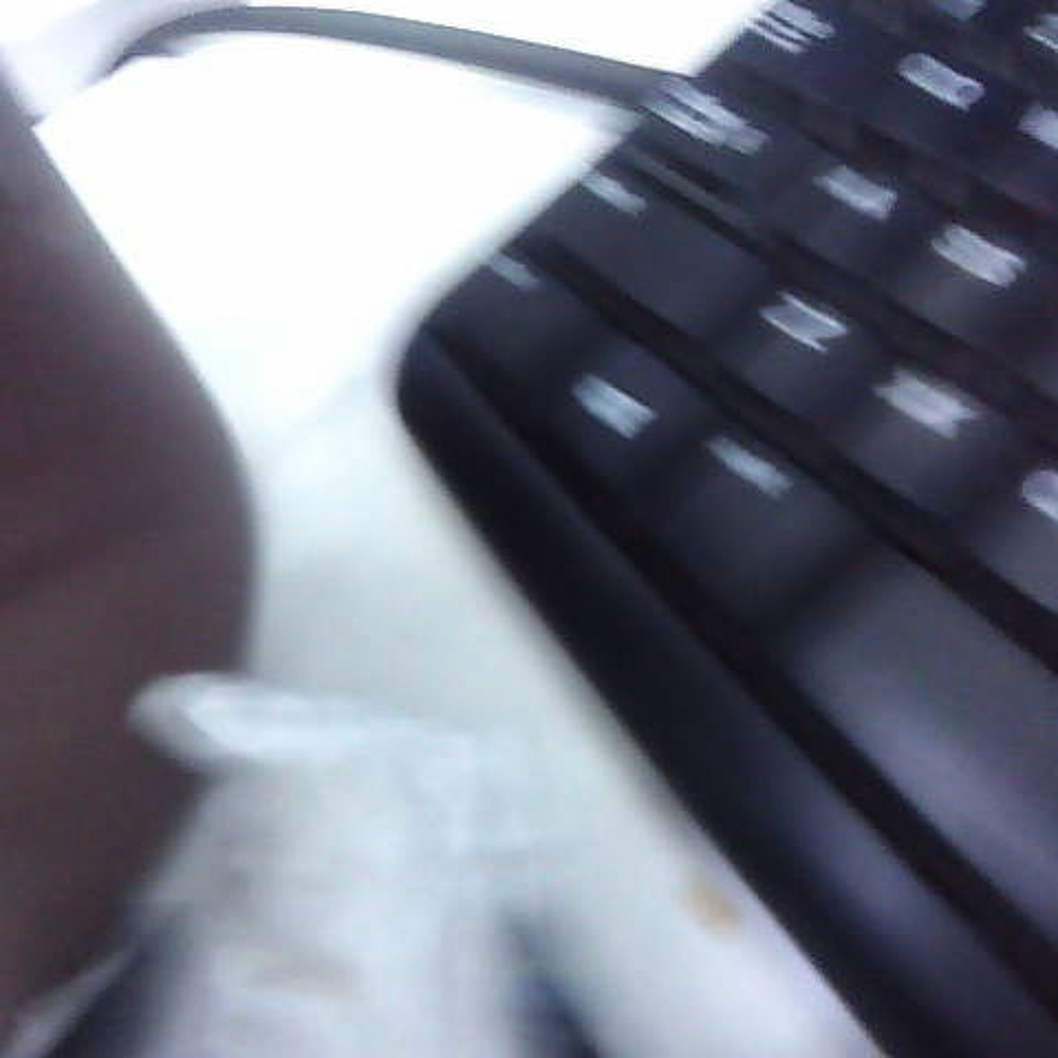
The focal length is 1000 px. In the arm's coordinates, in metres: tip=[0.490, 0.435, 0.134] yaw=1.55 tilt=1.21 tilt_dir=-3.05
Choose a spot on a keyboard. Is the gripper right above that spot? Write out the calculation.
Keyboard: at (772, 408)
Where the gripper would land: (424, 984)
Gap right in the picture ≈ 0.049 m
Gap up in the picture ≈ 0.058 m
Picture right, in the arm's axes = (cos(yaw), sin(yaw)) = (cos(1.55), sin(1.55)) = (0.021, 1.000)
Picture up, in the arm's axes = (-sin(yaw), cos(yaw)) = (-1.000, 0.021)
Move = gap right * picture right + gap up * picture up = 0.049 * (0.021, 1.000) + 0.058 * (-1.000, 0.021) = (-0.057, 0.050) m
Target = tip + move = (0.490, 0.435) + (-0.057, 0.050) = (0.433, 0.485) m
Length of the move = sqrt((-0.057)^2 + 0.050^2) = 0.076 m
Lined up (within 0.02 m)? 0.076 >= 0.02, so no
